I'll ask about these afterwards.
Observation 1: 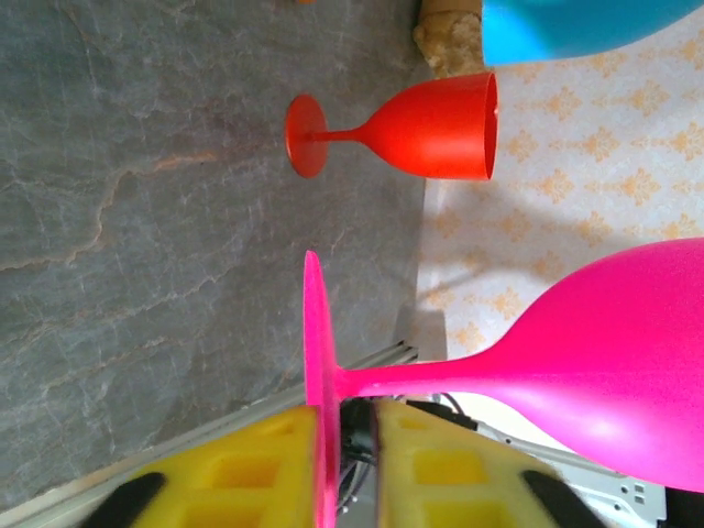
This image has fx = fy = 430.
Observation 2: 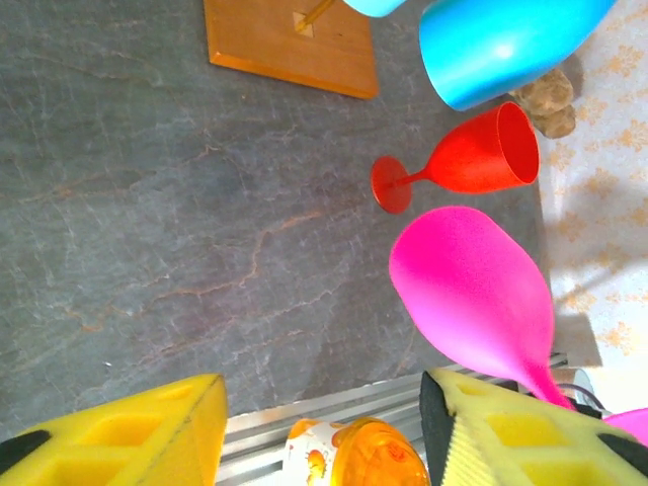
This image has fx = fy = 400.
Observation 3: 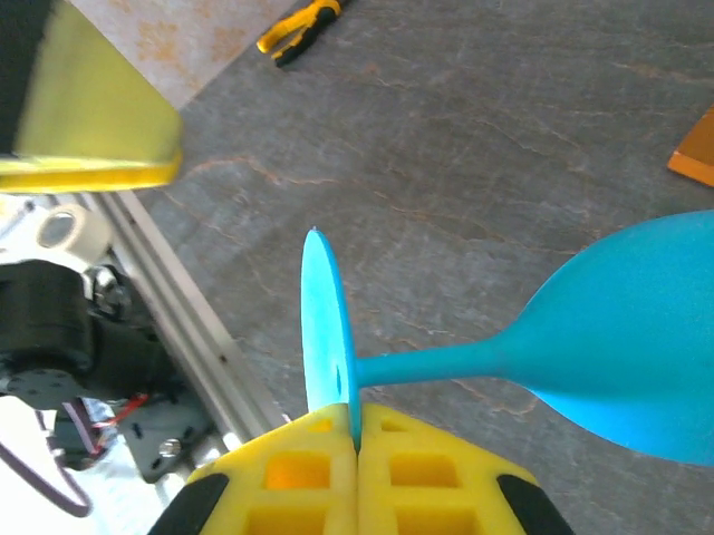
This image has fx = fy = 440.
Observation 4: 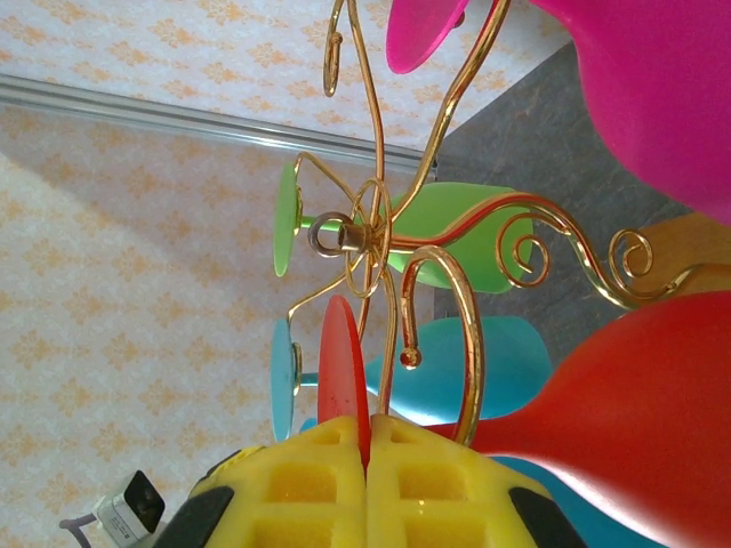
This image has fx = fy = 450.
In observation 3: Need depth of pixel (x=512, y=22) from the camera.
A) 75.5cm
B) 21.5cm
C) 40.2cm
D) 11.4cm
C
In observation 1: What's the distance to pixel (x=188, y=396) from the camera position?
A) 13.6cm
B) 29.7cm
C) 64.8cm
B
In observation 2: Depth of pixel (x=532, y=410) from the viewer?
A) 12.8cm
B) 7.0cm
B
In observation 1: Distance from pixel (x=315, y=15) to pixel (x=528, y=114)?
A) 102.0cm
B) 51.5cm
B
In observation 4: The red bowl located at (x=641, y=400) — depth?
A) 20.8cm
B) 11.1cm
B
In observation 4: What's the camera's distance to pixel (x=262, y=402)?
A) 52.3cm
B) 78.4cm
B
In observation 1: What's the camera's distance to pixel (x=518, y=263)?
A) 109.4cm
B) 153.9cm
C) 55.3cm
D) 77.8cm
D
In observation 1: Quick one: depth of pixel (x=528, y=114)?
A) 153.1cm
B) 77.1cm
B
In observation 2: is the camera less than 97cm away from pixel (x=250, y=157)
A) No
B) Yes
B
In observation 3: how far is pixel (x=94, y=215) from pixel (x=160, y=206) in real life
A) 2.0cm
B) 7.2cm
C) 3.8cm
B
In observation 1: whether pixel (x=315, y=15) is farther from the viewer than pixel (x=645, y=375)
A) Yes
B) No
A
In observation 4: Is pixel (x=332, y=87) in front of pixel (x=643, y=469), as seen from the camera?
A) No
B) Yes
A
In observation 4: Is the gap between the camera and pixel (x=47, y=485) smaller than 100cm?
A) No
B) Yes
B
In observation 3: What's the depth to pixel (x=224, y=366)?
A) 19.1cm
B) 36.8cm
B
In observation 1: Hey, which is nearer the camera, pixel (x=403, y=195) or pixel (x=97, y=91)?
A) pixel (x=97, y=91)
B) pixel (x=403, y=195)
A
